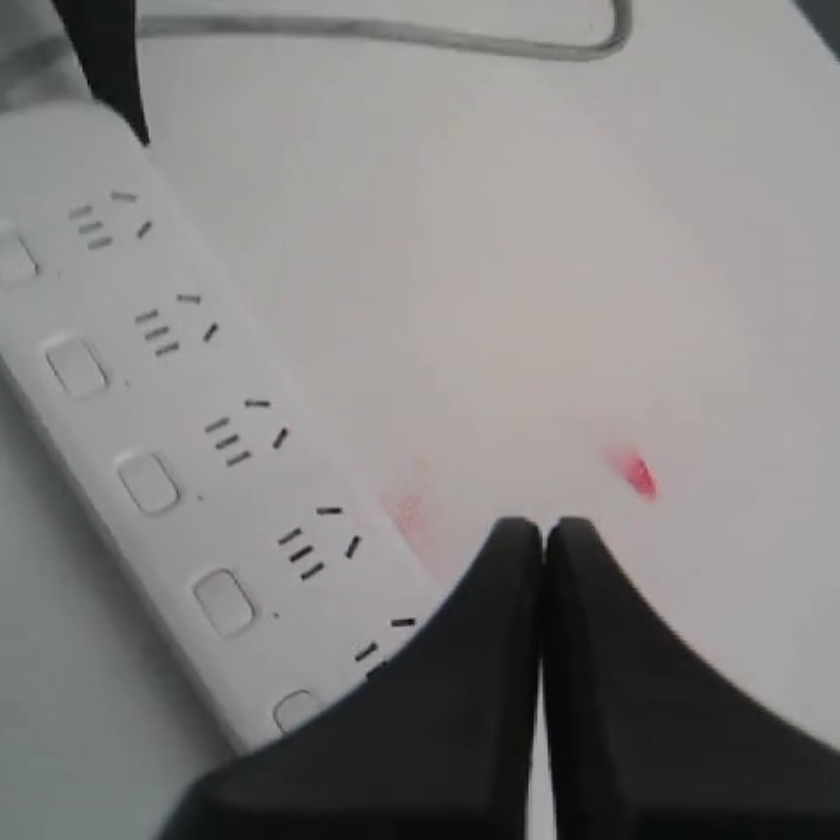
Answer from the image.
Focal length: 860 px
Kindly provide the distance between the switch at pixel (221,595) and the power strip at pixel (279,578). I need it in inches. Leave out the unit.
0.7
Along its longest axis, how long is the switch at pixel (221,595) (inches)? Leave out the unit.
0.7
